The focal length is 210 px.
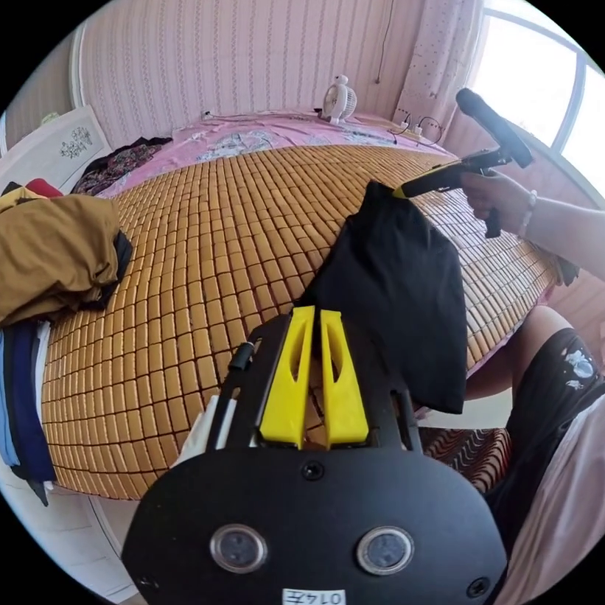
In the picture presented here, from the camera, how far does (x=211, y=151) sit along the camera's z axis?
63.4cm

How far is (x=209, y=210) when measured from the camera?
0.395 m

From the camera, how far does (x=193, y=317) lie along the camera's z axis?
0.258 meters

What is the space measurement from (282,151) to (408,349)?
70.0 cm

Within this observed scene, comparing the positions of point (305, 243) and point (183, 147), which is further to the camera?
point (183, 147)

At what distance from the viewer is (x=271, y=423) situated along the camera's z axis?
0.062 metres

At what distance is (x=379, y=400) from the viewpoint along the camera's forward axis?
0.067 metres

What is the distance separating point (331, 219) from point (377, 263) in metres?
0.148

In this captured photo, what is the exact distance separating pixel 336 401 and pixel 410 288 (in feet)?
0.851

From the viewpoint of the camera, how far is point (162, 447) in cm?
16.9

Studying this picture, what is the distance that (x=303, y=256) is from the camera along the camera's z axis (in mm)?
320

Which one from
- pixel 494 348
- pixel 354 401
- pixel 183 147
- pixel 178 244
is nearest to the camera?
pixel 354 401

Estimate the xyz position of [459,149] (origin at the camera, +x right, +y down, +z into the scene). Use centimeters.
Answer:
(121.0, -123.8, 106.9)

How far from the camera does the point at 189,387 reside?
20.8 centimetres

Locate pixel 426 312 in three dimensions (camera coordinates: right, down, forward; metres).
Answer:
(0.174, 0.014, 0.258)

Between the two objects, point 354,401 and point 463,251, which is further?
point 463,251

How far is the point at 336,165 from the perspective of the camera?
1.755ft

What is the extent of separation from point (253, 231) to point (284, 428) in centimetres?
34.9

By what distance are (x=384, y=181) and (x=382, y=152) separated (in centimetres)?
32.5

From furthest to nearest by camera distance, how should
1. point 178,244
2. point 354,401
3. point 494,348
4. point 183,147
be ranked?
point 183,147, point 178,244, point 494,348, point 354,401

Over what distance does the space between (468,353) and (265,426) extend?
1.011 feet

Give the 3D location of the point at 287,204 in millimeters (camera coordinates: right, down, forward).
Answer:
(-35, -205, 408)

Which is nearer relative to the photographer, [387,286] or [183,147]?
[387,286]
